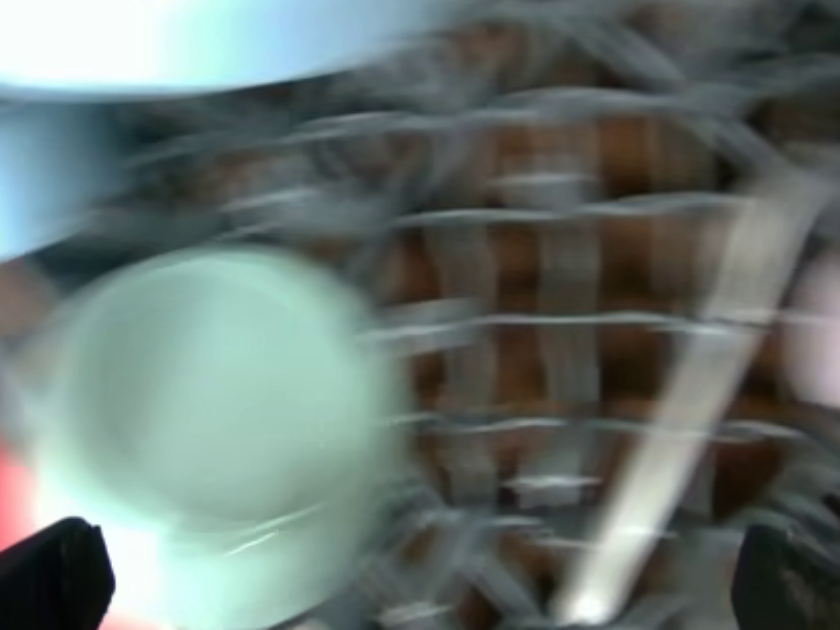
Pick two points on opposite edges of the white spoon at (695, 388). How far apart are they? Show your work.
True size: about 17.0 cm
Endpoints: (590, 623), (793, 171)
Apparent size = sqrt((793 - 590)^2 + (623 - 171)^2) = 495 px
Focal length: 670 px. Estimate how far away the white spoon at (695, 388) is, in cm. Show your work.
Distance = focal length * true size / apparent size = 670 * 17.0 / 495 = 23.0 cm
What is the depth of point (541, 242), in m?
0.240
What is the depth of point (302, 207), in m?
0.264
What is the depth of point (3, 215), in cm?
23.2
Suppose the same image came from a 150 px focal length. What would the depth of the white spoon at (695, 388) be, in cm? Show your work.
Distance = focal length * true size / apparent size = 150 * 17.0 / 495 = 5.2 cm
